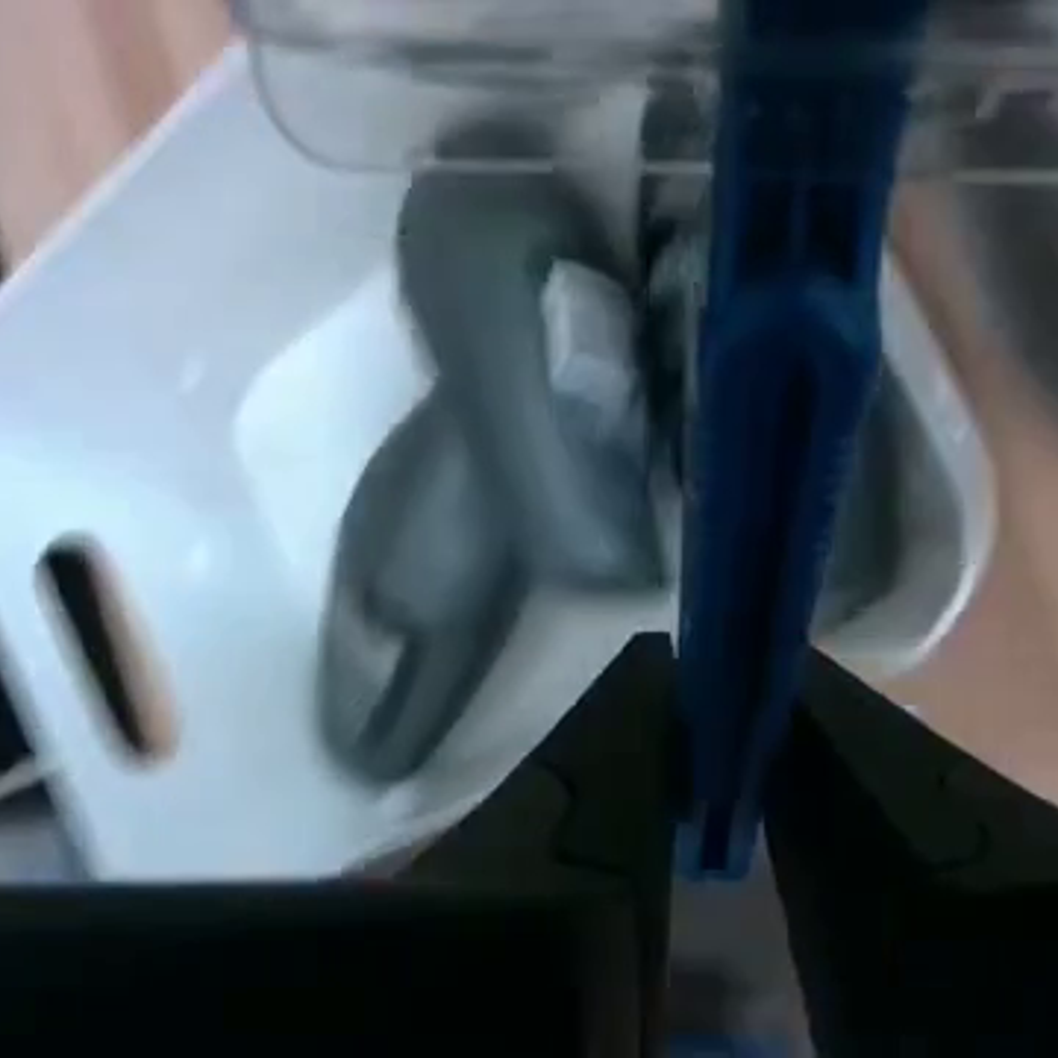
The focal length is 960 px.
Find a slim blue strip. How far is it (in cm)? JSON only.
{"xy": [818, 54], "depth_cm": 4.8}
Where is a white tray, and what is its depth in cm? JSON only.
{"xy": [180, 380], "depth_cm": 24.8}
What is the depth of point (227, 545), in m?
0.257
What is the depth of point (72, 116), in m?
0.291
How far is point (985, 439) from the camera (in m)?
0.192
